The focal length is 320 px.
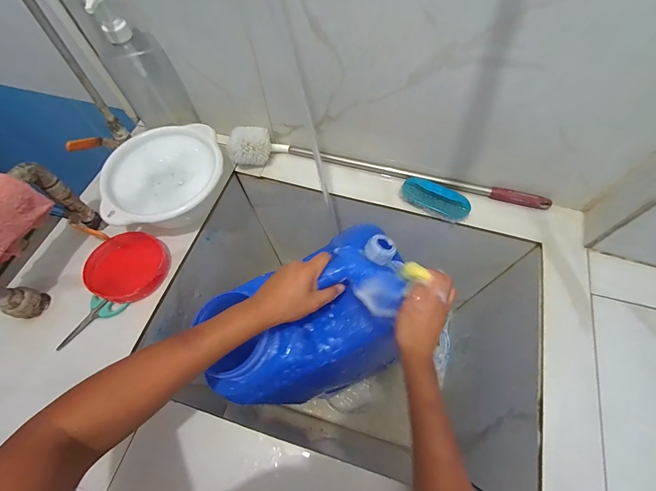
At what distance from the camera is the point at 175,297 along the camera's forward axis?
559mm

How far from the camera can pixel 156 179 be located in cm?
56.6

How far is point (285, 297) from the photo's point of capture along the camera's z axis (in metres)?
0.39

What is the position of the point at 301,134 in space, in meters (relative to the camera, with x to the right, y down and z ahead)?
(-0.052, -0.216, 0.625)

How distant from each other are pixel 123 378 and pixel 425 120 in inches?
20.68

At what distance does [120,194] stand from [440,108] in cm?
54.0

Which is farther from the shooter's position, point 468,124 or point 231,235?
point 231,235

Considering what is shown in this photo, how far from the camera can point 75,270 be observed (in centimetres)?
55.3

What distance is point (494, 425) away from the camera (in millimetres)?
535

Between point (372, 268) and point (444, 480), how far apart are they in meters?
0.24

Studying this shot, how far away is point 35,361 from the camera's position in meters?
0.48

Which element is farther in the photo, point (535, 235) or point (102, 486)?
point (535, 235)

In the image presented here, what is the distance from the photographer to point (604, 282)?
0.58 metres

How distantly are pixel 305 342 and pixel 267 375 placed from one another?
0.07 meters

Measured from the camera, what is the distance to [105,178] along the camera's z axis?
1.790 feet

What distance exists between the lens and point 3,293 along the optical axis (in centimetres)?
47.3

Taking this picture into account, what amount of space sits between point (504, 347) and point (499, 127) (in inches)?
15.43

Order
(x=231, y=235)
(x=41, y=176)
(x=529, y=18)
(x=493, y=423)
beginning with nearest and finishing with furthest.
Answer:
(x=529, y=18)
(x=41, y=176)
(x=493, y=423)
(x=231, y=235)

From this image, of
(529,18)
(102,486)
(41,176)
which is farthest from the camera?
(41,176)

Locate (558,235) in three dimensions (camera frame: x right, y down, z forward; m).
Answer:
(0.391, -0.017, 0.544)

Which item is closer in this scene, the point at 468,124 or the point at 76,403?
the point at 76,403

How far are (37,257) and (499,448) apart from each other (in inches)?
33.11

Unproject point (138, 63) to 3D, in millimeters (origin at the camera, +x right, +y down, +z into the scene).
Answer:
(-306, -294, 519)
